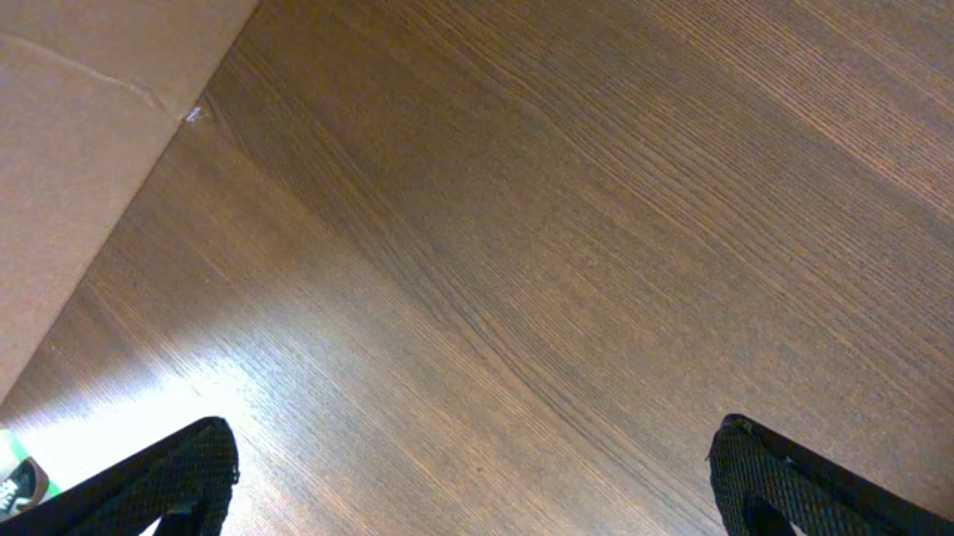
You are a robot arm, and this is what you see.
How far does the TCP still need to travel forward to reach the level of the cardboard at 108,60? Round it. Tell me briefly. About 32 centimeters along the axis.
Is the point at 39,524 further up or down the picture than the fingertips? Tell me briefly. In the picture, the point at 39,524 appears further down.
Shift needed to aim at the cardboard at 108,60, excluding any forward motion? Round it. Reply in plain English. 28 centimeters to the left and 6 centimeters up in the gripper frame.
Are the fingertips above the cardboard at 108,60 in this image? No.
